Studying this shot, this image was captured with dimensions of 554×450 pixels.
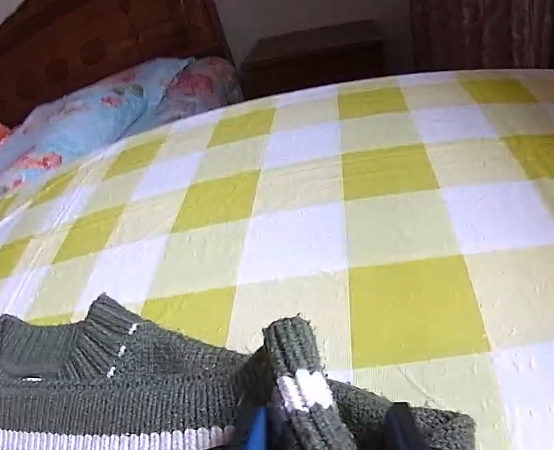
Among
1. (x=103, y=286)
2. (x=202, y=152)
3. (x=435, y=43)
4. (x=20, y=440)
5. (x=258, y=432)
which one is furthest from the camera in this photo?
(x=435, y=43)

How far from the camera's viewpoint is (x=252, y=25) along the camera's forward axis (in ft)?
5.062

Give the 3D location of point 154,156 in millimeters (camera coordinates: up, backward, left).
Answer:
(68, -388, 117)

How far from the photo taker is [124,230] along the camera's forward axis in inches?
11.88

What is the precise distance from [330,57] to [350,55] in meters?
0.063

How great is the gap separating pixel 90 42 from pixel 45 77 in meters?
0.292

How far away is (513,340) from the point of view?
0.148 meters

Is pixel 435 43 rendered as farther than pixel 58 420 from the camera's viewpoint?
Yes

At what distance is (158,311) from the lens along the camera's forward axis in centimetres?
22.3

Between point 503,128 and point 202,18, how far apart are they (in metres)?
1.450

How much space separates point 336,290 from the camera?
0.647 ft

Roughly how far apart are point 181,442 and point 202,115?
0.355 meters

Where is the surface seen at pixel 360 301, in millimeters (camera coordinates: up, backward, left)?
(-35, -188, -38)

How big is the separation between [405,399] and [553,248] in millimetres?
111

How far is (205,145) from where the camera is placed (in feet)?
1.205

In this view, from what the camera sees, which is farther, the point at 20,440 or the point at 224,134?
the point at 224,134

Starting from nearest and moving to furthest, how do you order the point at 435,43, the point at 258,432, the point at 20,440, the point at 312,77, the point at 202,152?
the point at 258,432
the point at 20,440
the point at 202,152
the point at 435,43
the point at 312,77

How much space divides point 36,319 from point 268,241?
6.92 inches

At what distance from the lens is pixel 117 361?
0.180 m

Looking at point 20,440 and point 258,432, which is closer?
point 258,432

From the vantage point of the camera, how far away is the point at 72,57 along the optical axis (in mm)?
1554

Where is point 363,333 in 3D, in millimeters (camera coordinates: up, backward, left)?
(-46, -174, -37)

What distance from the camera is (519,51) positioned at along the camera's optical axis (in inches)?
19.39
